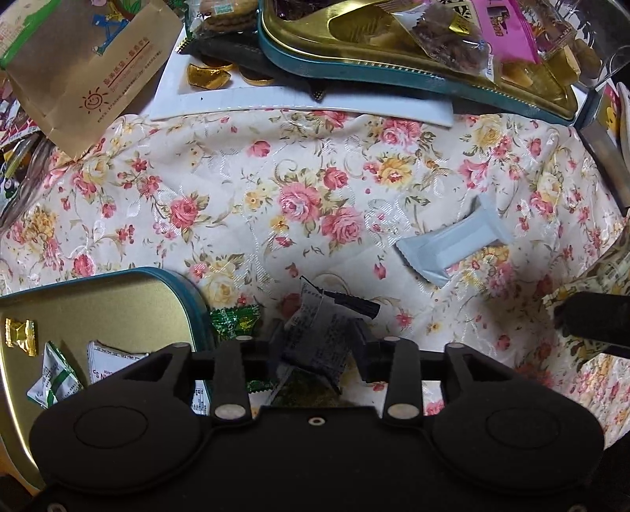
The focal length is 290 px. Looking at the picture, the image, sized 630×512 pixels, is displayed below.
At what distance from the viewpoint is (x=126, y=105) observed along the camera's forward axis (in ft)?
0.57

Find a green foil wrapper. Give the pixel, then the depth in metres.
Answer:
[232, 321], 0.169 metres

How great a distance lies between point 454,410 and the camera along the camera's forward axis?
0.06 m

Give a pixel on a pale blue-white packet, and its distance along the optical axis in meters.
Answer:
(453, 244), 0.166 meters

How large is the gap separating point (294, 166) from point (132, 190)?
0.12 metres

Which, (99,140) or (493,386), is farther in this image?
(99,140)

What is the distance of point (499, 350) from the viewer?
0.18 meters

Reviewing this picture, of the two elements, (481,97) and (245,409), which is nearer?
(245,409)

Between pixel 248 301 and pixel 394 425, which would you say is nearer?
pixel 394 425

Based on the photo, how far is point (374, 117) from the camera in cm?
17.9

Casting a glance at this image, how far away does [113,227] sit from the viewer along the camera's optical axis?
181mm

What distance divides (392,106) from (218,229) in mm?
143

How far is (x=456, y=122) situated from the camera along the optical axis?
0.598 feet

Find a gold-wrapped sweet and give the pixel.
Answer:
(20, 333)

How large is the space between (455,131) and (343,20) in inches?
4.39

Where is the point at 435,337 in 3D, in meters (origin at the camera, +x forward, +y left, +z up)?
(0.180, -0.078, -0.054)

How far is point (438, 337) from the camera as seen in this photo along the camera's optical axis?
0.589 feet

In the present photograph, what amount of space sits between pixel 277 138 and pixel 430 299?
0.15m

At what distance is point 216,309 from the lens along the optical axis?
0.18 metres

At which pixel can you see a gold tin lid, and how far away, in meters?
(99,307), 0.173 meters

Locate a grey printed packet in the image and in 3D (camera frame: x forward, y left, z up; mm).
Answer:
(315, 335), at (169, 2, -46)

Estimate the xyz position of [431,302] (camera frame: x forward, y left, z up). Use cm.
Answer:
(18.2, -7.4, -3.0)
